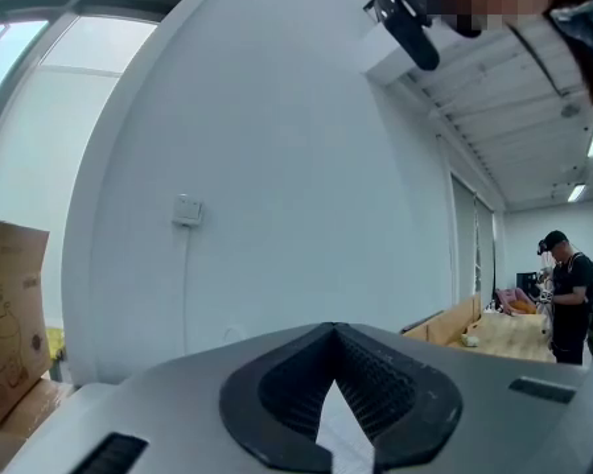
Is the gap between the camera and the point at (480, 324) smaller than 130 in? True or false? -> true
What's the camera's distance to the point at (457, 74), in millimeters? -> about 959 mm
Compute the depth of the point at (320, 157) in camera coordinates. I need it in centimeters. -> about 82.3 cm
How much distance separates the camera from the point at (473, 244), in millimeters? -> about 2252 mm
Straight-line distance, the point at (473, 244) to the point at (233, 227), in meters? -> about 3.222 m
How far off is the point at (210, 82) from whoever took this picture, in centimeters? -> about 61.9 cm
